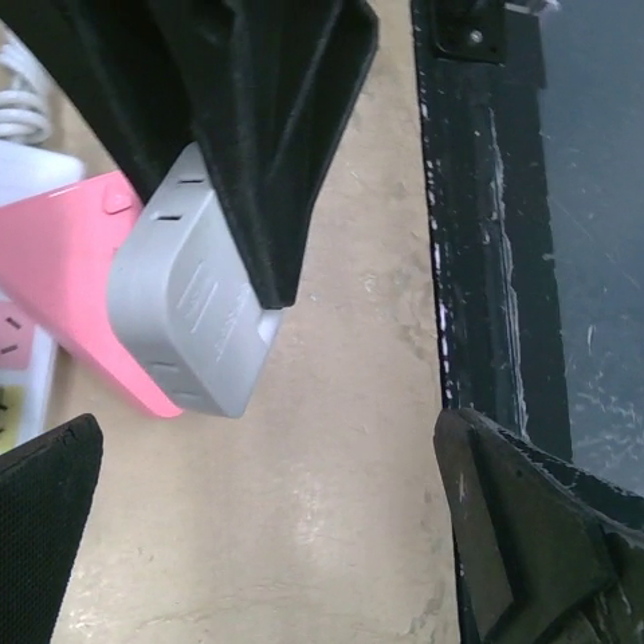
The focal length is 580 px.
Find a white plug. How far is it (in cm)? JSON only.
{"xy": [192, 322], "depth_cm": 13.1}
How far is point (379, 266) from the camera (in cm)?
41.3
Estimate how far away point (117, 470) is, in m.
0.332
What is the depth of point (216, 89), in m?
0.116
